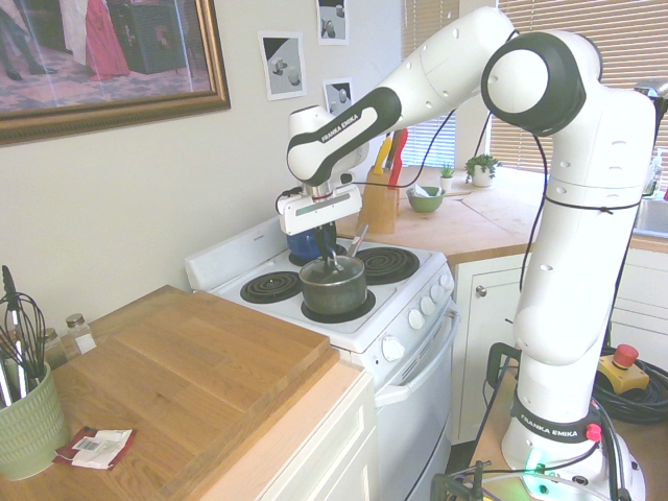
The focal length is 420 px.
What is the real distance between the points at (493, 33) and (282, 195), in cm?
50.1
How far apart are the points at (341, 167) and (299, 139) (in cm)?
9.7
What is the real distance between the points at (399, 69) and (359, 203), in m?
0.380
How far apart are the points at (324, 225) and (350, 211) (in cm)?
7.1
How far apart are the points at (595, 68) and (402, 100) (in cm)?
25.2
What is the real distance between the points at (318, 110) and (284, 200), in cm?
20.1
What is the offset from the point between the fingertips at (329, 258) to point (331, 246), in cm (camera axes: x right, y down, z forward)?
0.5, -2.8, -2.1
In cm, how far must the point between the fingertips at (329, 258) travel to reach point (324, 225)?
9.0
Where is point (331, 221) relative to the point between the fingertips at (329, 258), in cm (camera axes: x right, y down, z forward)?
0.5, -8.5, -4.2
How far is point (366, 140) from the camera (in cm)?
68.7
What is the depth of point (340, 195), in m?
0.960
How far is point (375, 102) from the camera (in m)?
0.649
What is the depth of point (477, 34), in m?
0.556
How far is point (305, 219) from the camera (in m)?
0.932
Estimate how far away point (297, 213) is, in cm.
92.1
